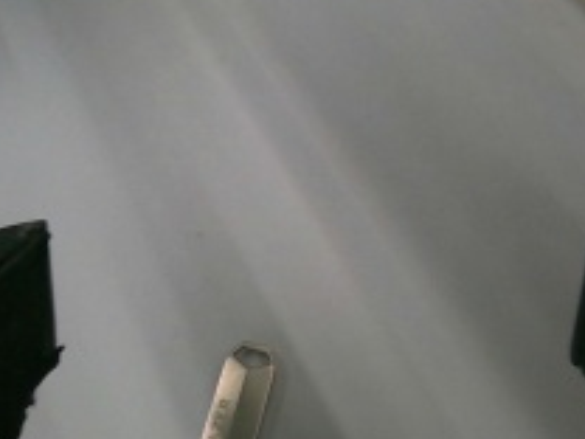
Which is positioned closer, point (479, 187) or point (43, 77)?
point (479, 187)

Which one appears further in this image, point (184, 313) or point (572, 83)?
point (572, 83)

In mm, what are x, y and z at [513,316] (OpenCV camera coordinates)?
(54, 24, 154)

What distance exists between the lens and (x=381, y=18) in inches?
7.67

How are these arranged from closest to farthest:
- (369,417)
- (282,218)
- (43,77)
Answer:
(369,417), (282,218), (43,77)

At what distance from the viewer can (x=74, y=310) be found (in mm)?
158

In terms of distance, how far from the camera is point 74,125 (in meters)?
0.183

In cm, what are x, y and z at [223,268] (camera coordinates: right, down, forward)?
(-1.9, 1.3, 16.2)

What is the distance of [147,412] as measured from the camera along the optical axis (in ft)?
0.484

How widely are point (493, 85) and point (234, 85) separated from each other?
77mm

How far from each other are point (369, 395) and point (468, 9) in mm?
123

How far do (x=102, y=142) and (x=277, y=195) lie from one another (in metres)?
0.056

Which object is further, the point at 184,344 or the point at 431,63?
the point at 431,63

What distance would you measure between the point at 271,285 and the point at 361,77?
70mm

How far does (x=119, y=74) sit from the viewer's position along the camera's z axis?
190 millimetres

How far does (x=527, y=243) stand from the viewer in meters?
0.162

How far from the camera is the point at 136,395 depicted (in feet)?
0.489

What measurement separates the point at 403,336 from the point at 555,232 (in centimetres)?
4.9

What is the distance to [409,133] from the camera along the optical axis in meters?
0.177

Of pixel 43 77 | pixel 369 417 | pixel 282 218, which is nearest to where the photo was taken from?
pixel 369 417

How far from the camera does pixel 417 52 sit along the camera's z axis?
0.619 feet

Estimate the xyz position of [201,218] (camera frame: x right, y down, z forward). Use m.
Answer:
(-0.026, 0.000, 0.168)

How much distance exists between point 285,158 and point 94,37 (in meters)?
0.079
